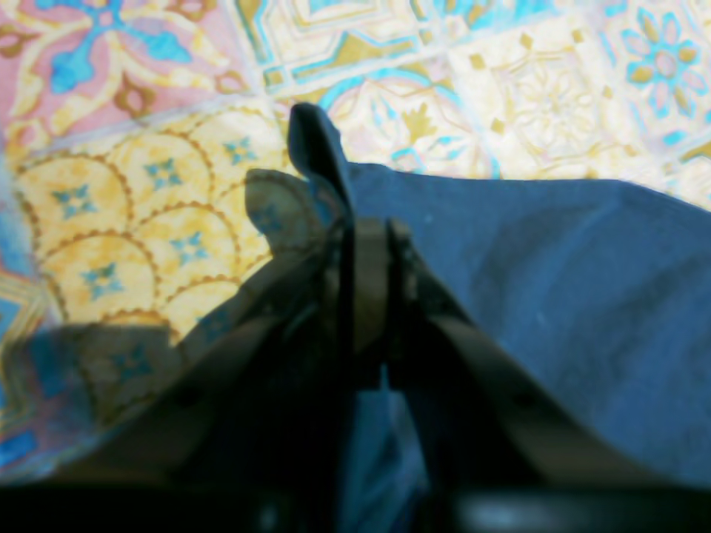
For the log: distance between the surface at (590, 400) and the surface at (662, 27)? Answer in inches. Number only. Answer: 9
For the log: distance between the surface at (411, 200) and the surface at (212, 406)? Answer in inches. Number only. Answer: 5
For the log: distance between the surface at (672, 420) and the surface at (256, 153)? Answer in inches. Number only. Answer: 8
